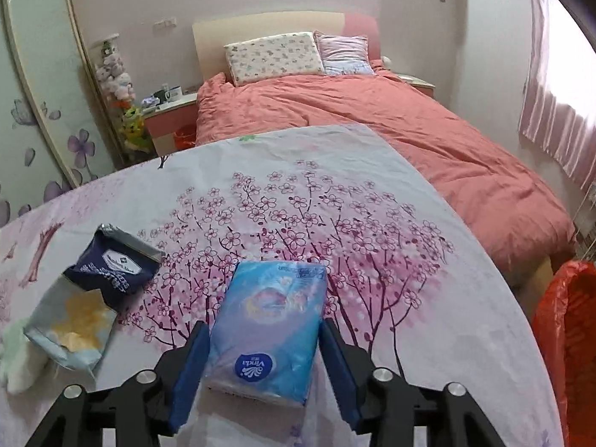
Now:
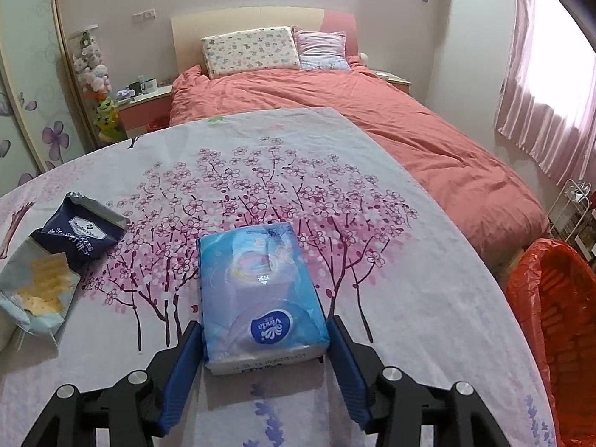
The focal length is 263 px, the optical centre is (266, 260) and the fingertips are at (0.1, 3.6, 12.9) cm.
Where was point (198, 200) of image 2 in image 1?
[235, 232]
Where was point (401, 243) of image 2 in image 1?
[438, 282]
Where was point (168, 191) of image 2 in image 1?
[203, 221]
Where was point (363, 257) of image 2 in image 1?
[400, 298]
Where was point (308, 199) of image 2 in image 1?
[346, 234]
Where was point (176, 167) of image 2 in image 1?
[210, 194]
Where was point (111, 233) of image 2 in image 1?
[146, 267]
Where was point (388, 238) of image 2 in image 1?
[425, 276]
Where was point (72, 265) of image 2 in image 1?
[108, 302]
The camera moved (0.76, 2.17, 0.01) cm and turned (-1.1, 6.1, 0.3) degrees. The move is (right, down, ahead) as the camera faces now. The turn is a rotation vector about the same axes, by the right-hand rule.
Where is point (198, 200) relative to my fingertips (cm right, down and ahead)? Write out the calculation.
Match in image 1: (235, 232)
Lens distortion: too large to triangulate
Depth ≈ 19.1 cm
Right of the camera ≈ -5.1 cm
Down from the camera ≈ -4.6 cm
From the fingertips = (right, down, depth) − fingertips = (-5.1, -4.6, 19.1) − (0.1, 3.6, 12.9) = (-5.2, -8.2, 6.2) cm
If I closed now, would that point be between the fingertips? no
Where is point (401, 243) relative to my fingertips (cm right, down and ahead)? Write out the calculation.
Match in image 1: (438, 282)
Lens distortion: too large to triangulate
Depth ≈ 15.6 cm
Right of the camera ≈ 8.9 cm
Down from the camera ≈ -1.1 cm
From the fingertips = (right, down, depth) − fingertips = (8.9, -1.1, 15.6) − (0.1, 3.6, 12.9) = (8.8, -4.7, 2.7) cm
If I closed now, would that point be between the fingertips? no
